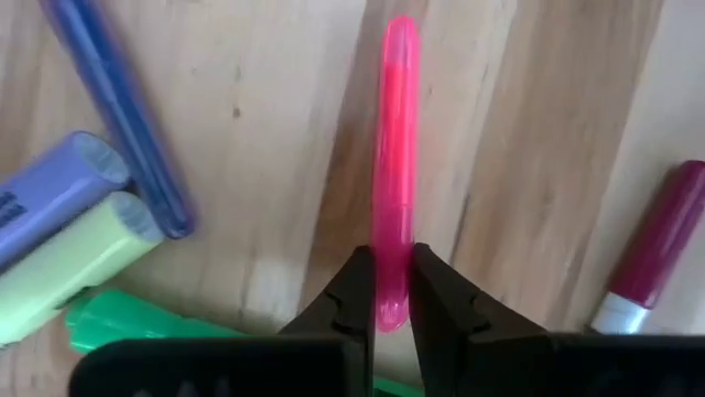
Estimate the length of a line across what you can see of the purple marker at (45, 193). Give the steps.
Real span ~ 1.8 cm
Edges: (27, 167), (67, 224)
Span in the image = sqrt((67 - 27)**2 + (224 - 167)**2) = 70 px
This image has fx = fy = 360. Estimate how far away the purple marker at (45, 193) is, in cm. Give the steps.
Distance from the camera = focal length * real span / span in the image = 360 * 1.8 / 70 = 9.3 cm
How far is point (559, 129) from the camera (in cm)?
11.2
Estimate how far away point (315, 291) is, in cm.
11.4
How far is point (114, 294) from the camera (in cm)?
10.2
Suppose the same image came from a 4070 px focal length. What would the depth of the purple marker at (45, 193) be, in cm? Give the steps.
Distance from the camera = focal length * real span / span in the image = 4070 * 1.8 / 70 = 104.7 cm
